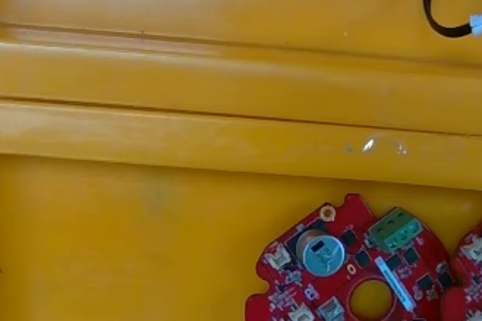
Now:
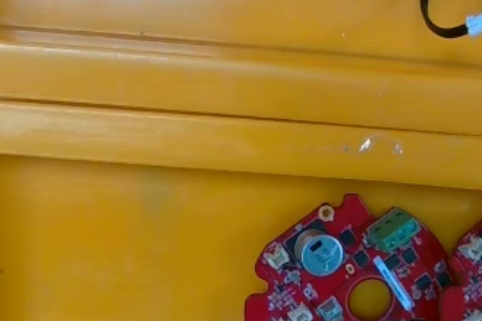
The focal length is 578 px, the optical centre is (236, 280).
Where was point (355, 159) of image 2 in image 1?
[357, 159]
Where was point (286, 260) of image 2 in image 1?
[287, 260]
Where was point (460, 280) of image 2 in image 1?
[462, 281]
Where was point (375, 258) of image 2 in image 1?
[377, 259]
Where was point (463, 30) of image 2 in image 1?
[467, 29]
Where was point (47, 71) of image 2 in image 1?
[48, 69]
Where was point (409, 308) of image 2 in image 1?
[410, 309]
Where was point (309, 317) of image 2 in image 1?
[310, 318]
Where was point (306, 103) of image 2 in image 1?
[309, 103]
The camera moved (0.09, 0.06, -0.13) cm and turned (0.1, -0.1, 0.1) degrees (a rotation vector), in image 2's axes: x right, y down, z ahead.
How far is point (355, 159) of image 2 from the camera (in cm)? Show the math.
In image 1: (357, 159)
Lens distortion: small
Corrected for the turn = (357, 159) rotated by (-0.1, 0.1, -0.1) degrees = (358, 160)
Shift in x = 358 − 355 = 3 px, too small to triangulate
Estimated depth ≈ 16.6 cm
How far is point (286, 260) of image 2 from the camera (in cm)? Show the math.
In image 1: (287, 260)
Lens distortion: small
Corrected for the turn = (287, 260) rotated by (-0.1, 0.1, -0.1) degrees = (288, 261)
Shift in x = 288 − 286 = 2 px, too small to triangulate
Estimated depth ≈ 23.0 cm
